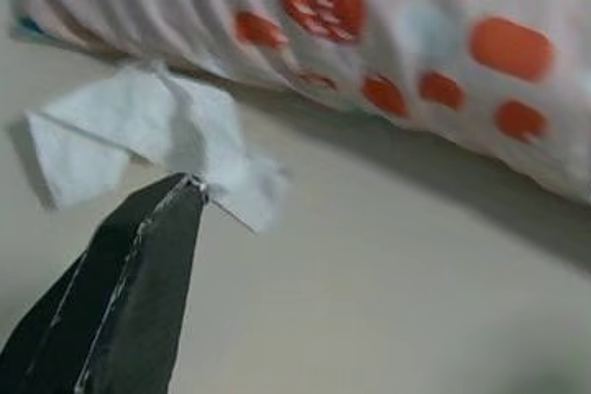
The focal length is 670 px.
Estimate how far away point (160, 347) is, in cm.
8.9
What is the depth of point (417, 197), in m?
0.383
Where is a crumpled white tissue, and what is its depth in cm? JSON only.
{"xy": [146, 132], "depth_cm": 36.0}
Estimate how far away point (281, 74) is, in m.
0.357
